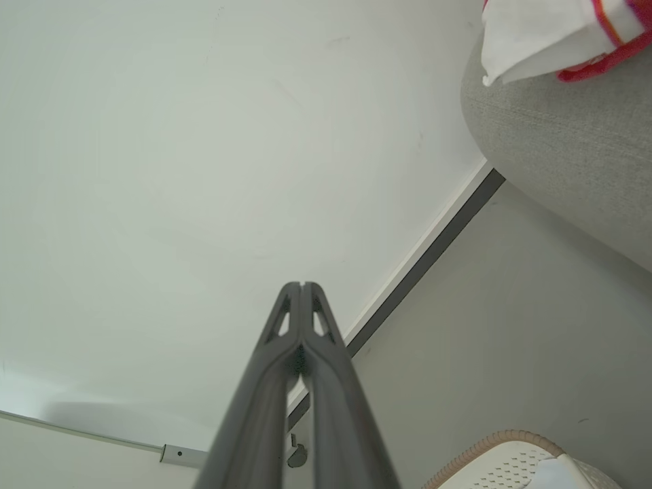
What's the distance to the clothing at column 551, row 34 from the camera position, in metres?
0.18 metres
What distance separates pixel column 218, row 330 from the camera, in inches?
32 inches
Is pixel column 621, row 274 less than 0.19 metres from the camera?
No
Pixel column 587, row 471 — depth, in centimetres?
29 centimetres
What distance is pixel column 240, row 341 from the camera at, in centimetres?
84 centimetres
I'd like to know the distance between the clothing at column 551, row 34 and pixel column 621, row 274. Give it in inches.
17 inches
